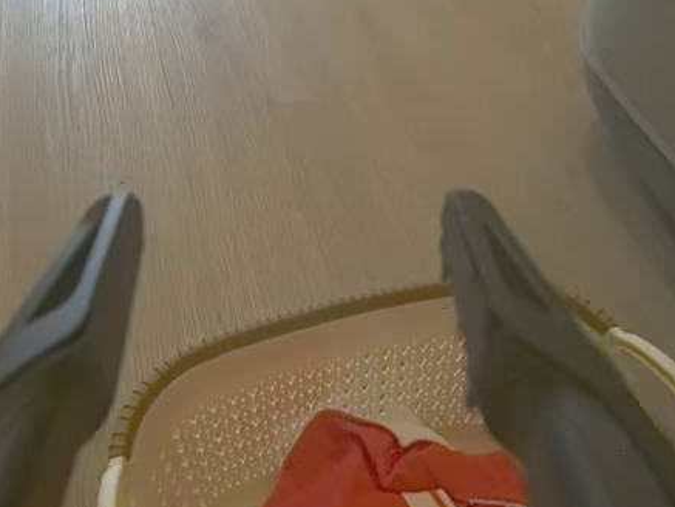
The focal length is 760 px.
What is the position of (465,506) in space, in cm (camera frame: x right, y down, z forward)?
(6.9, 13.6, 44.4)

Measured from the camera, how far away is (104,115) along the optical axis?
0.79 metres

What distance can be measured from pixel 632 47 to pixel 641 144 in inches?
3.39

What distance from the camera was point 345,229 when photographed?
69.7cm

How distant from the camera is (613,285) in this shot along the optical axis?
26.40 inches

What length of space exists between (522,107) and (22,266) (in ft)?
1.73

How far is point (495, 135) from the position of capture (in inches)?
30.95

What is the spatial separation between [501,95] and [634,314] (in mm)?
295

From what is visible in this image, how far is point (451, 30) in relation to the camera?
0.91 meters

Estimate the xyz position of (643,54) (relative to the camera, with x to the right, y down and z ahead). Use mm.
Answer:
(246, -159, 601)

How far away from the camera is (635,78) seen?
61.6 centimetres

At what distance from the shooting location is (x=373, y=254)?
68.2cm

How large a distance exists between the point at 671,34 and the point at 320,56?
411 millimetres

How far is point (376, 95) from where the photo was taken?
2.697 ft

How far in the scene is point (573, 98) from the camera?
0.83 meters

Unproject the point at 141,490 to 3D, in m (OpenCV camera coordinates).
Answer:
(-0.102, 0.121, 0.414)

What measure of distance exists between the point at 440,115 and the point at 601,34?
203mm
